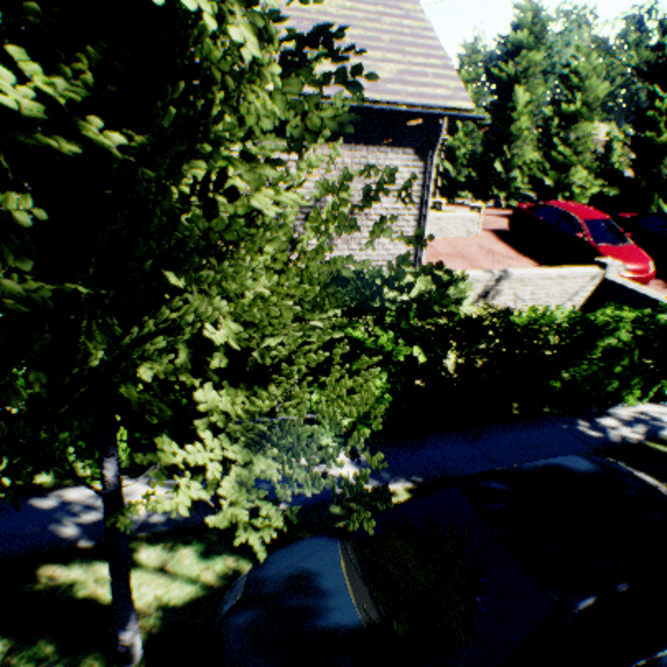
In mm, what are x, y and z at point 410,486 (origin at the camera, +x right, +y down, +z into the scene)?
(1015, 2012, 6782)

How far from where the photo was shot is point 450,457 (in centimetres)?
751

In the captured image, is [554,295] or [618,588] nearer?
[618,588]

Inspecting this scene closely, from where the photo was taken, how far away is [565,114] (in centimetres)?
2773

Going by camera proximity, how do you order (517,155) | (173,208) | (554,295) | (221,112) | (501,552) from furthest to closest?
(517,155), (554,295), (501,552), (173,208), (221,112)

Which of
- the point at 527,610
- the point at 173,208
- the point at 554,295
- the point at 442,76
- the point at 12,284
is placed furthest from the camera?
the point at 554,295

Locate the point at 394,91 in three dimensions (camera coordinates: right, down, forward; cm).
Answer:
(114, -447, 998)

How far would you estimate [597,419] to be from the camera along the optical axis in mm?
8870

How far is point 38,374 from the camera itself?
2729 millimetres

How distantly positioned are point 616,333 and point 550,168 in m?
23.7

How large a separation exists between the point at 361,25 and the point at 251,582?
1074 cm

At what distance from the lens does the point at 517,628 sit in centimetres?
327

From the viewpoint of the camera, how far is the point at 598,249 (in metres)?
15.0

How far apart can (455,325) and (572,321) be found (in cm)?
207

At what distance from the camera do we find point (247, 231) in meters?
2.71

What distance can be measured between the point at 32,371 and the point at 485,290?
10.8 metres

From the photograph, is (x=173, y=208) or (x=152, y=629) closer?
(x=173, y=208)

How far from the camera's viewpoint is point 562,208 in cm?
1633

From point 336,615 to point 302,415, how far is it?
1.62 meters

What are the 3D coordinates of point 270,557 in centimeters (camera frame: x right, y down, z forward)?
(-51, 183, 422)

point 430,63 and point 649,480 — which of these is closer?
point 649,480

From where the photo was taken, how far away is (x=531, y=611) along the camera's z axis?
332cm

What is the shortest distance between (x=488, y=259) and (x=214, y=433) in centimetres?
1356
